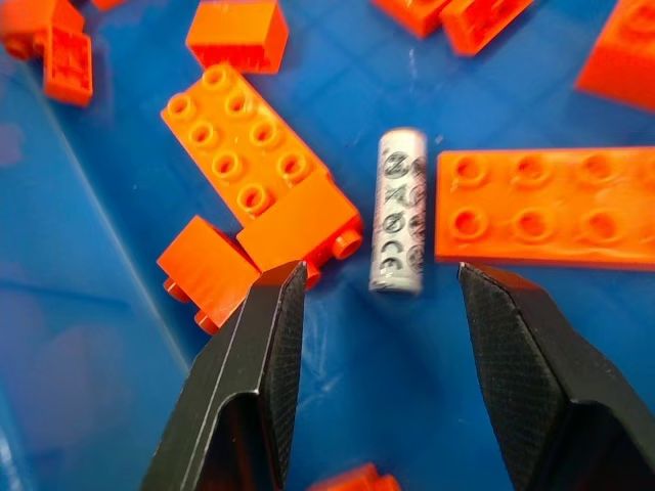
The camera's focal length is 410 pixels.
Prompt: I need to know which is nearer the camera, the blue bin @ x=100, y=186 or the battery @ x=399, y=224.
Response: The battery.

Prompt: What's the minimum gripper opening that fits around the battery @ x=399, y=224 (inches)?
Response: Approximately 0.6 in.

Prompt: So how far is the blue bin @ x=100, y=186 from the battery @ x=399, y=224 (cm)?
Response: Somewhere around 11.5 cm.

